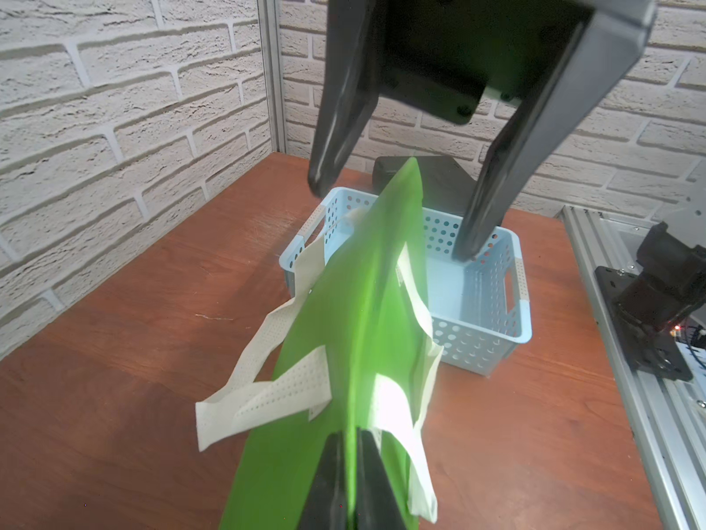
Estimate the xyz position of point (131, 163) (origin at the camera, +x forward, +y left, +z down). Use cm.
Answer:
(46.2, 34.3, -14.7)

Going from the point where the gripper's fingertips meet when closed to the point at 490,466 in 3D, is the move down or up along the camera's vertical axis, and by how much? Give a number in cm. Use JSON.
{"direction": "down", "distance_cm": 13.9}

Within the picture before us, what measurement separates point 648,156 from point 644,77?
144mm

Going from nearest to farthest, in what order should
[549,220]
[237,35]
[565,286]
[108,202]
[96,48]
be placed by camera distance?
[96,48] → [108,202] → [565,286] → [237,35] → [549,220]

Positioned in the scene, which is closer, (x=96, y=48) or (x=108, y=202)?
(x=96, y=48)

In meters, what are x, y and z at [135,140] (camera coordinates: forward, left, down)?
(0.459, 0.335, -0.178)

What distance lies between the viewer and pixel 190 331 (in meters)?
0.386

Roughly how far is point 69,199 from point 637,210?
1.039m

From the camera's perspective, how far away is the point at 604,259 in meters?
0.562

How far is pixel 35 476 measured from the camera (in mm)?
266

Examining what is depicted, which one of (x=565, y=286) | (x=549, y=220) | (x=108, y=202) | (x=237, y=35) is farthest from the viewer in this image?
(x=549, y=220)

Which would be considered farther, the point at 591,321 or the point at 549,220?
the point at 549,220

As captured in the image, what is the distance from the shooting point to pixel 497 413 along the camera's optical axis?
33.7cm

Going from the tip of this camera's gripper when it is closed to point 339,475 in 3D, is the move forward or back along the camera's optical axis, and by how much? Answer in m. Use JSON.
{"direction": "back", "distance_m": 0.024}

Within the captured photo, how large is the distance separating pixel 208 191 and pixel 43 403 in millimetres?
425

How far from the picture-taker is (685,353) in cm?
41.8

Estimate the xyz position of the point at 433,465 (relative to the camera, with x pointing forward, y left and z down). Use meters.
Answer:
(0.293, -0.080, 0.189)

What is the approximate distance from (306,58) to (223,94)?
22.0cm

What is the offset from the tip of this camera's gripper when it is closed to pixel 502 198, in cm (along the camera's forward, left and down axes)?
(1.7, -5.6, -7.6)

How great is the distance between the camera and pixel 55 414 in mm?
305

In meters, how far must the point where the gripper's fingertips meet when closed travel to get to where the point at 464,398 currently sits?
0.301

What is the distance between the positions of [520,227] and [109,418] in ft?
2.358

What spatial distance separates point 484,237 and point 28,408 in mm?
464

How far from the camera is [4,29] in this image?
30.6cm

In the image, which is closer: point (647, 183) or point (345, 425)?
point (345, 425)

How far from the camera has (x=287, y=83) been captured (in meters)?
0.748

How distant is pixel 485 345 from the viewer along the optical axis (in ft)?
1.090
